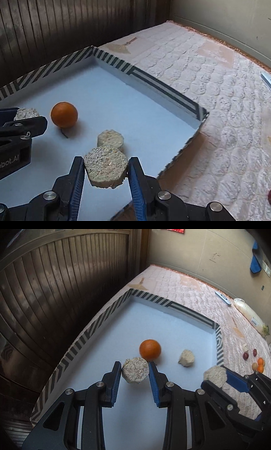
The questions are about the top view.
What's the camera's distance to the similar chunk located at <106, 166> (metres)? 0.109 m
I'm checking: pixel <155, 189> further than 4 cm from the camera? yep
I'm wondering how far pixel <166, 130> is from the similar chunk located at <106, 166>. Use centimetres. 12.4 cm
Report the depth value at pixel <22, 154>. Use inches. 3.4 in
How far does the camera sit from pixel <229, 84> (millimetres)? 327 mm
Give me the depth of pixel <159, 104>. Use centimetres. 25.0 cm
